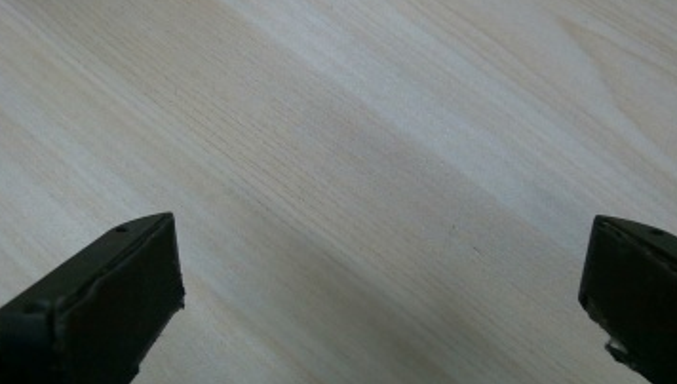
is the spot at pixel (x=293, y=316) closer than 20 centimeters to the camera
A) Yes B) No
A)

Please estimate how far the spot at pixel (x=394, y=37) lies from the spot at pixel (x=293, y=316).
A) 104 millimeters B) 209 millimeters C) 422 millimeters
A)

